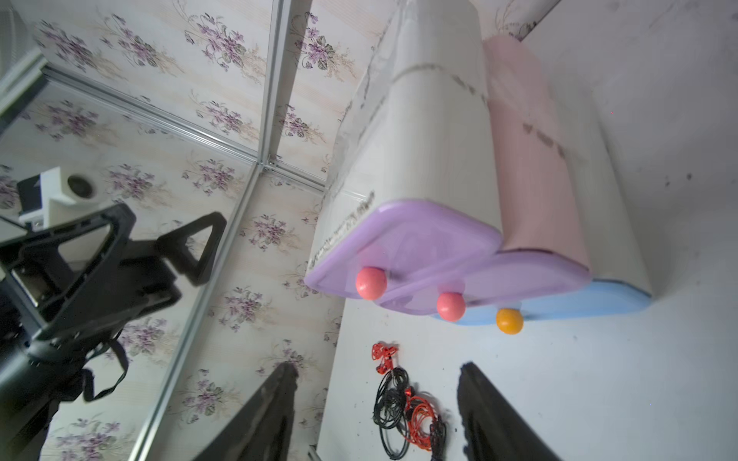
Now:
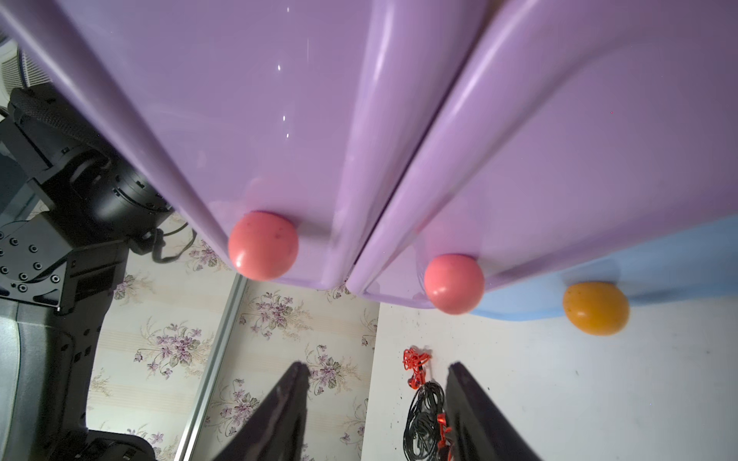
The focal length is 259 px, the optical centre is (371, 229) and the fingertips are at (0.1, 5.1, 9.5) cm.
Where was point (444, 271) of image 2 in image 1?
[447, 300]
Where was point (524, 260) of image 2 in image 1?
[481, 298]
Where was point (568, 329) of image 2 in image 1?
[493, 330]
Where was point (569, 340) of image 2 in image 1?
[492, 337]
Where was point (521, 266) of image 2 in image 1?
[481, 300]
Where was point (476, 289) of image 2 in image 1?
[462, 309]
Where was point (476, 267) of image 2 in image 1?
[461, 299]
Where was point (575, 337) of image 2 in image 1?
[496, 335]
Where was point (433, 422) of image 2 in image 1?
[400, 395]
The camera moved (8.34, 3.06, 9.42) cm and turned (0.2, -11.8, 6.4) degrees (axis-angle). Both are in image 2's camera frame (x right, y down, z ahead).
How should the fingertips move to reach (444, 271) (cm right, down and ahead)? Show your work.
Match in image 1: (447, 300)
Lens distortion: small
Corrected for the turn = (447, 300) rotated by (-0.2, 11.8, -6.4) degrees = (518, 295)
Shift in x = 518 - 444 = 74 px
Pixels from centre = 518 - 371 = 147 px
Depth = (focal length · move right - pixels from centre · move ahead) / shift = (259 · 8.34 - 147 · 9.42) / 74 = (2160.06 - 1384.74) / 74 = 775.32 / 74 = 10.5 cm
Right of the camera = (x - centre x) · depth / focal length = (444 - 371) · 10.5 / 259 = 3.0 cm
Down from the camera = (y - centre y) · depth / focal length = (271 - 229) · 10.5 / 259 = 1.7 cm
Offset = (right, down, depth) - fingertips = (3.0, 1.7, 10.5) - (0.1, 5.1, 9.5) = (2.9, -3.4, 1.0) cm
Between the fingers? no
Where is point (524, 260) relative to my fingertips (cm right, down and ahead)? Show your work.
Match in image 1: (481, 298)
Lens distortion: small
Corrected for the turn = (481, 298) rotated by (-0.2, 11.8, -6.4) degrees = (560, 290)
Shift in x = 560 - 524 = 36 px
Pixels from centre = 560 - 371 = 189 px
Depth = (focal length · move right - pixels from centre · move ahead) / shift = (259 · 8.34 - 189 · 9.42) / 36 = (2160.06 - 1780.38) / 36 = 379.68 / 36 = 10.5 cm
Right of the camera = (x - centre x) · depth / focal length = (524 - 371) · 10.5 / 259 = 6.2 cm
Down from the camera = (y - centre y) · depth / focal length = (260 - 229) · 10.5 / 259 = 1.3 cm
Offset = (right, down, depth) - fingertips = (6.2, 1.3, 10.5) - (0.1, 5.1, 9.5) = (6.1, -3.8, 1.0) cm
Between the fingers? no
